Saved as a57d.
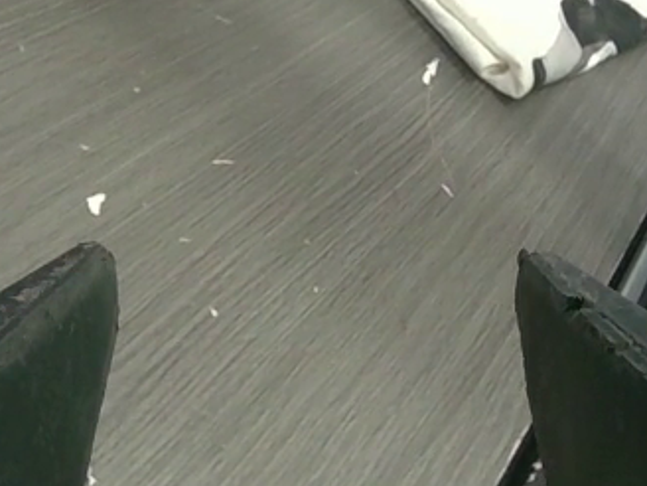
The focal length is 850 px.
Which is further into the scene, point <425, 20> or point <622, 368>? point <425, 20>
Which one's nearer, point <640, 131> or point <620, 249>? point <620, 249>
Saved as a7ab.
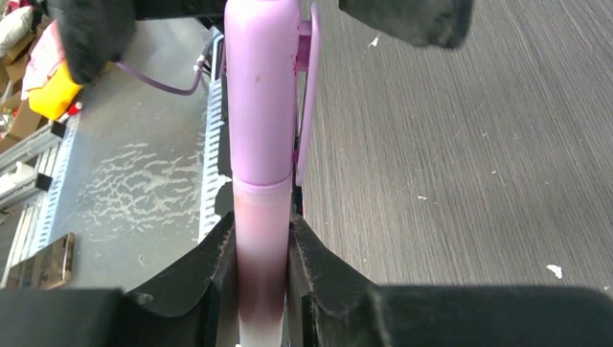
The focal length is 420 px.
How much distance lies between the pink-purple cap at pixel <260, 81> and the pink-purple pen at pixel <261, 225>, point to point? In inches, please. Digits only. 1.6
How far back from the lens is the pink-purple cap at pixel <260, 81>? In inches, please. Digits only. 3.2
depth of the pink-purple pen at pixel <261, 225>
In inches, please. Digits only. 4.2
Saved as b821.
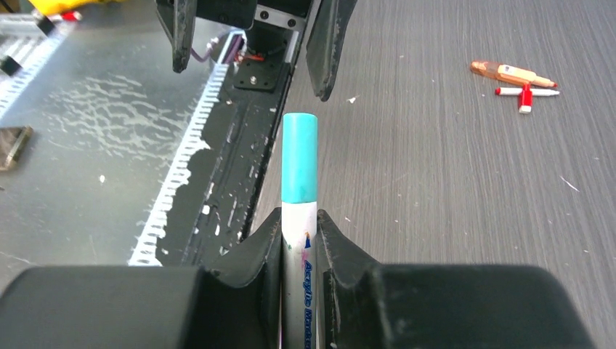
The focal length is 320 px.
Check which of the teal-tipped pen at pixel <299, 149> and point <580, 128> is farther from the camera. point <580, 128>
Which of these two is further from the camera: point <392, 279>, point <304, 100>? point <304, 100>
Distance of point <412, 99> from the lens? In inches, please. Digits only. 18.0
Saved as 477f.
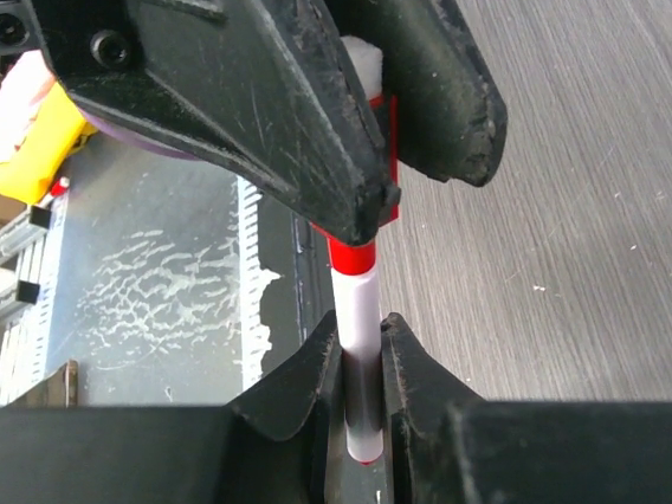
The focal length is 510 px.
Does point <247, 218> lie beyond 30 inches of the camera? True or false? False
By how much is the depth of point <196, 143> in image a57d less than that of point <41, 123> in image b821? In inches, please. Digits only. 5.1
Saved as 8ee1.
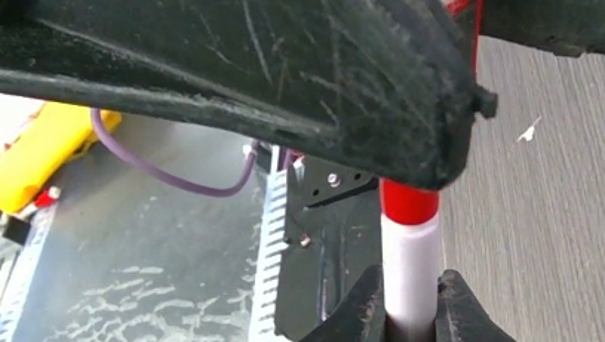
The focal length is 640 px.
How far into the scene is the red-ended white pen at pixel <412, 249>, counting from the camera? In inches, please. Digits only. 4.0
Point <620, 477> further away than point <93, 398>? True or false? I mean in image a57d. False
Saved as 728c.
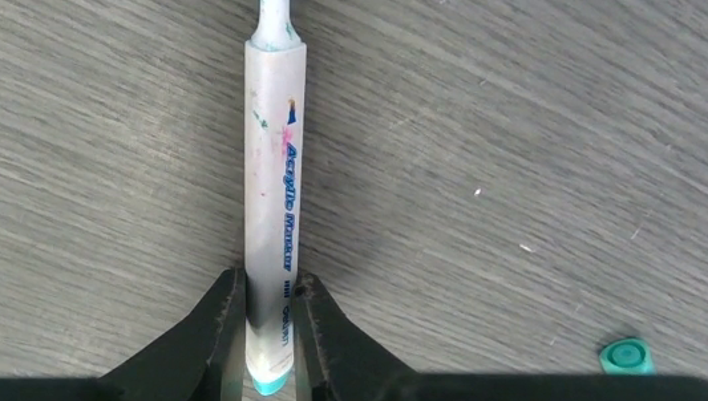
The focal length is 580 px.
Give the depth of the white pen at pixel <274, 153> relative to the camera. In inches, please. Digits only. 4.8
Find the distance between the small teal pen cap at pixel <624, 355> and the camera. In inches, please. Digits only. 6.6
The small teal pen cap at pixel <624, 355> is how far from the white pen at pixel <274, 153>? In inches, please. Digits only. 4.6
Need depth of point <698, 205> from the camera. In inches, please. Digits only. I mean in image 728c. 5.9
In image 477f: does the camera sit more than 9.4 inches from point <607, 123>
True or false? True
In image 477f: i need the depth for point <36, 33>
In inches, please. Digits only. 4.2
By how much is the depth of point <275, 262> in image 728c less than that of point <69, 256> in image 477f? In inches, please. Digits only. 21.9
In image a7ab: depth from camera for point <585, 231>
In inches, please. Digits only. 11.5
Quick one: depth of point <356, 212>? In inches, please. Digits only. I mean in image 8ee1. 19.1
